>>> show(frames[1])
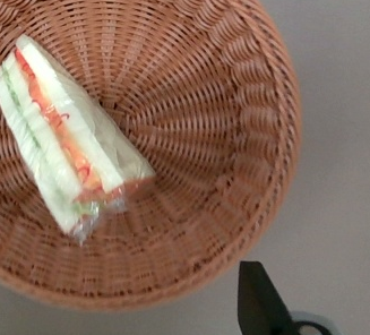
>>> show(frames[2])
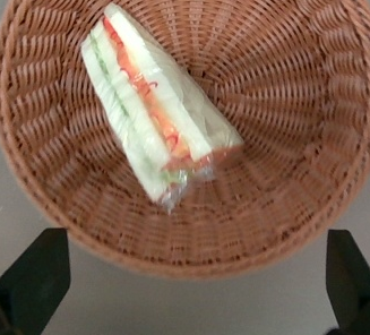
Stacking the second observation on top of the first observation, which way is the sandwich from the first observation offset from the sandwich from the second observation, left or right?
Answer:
Left.
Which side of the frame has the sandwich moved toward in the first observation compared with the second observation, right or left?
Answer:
Left.
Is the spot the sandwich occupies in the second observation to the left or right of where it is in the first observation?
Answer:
Right.
